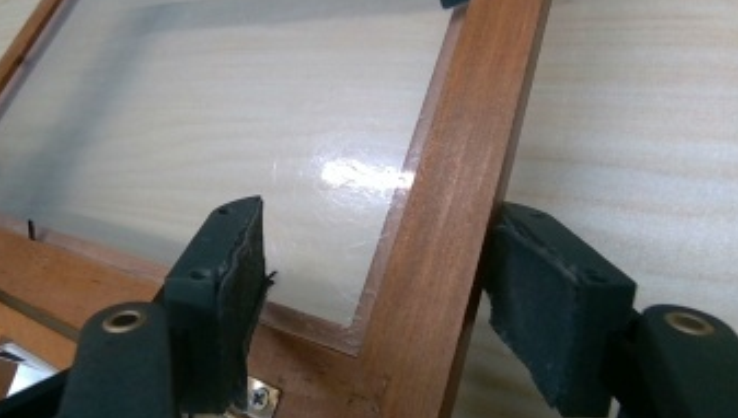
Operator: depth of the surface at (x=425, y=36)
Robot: 18.8 centimeters.
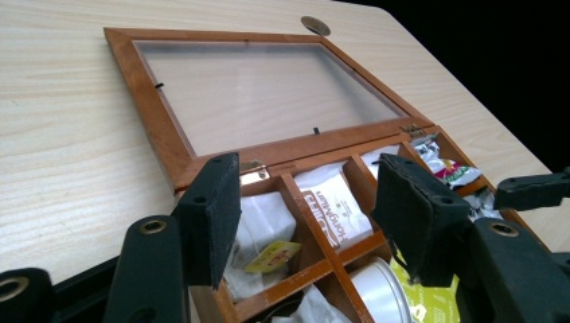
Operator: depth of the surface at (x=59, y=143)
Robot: 19.5 centimeters.
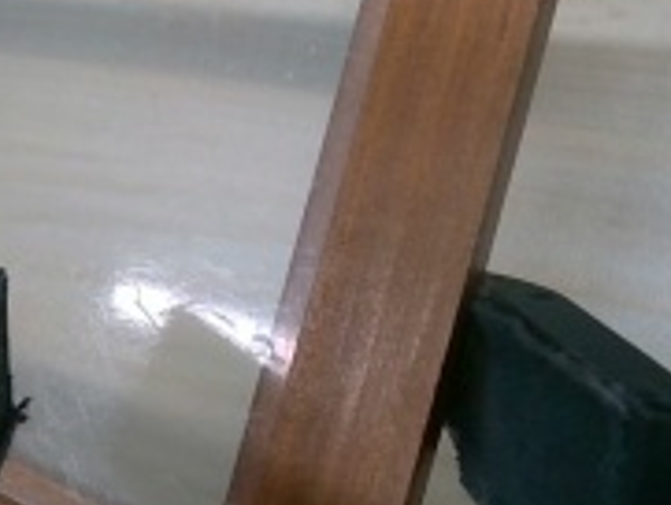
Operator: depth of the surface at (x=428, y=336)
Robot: 8.9 centimeters.
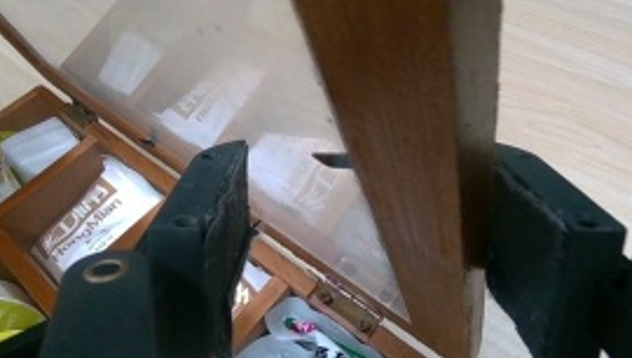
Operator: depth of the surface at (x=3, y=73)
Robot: 38.0 centimeters.
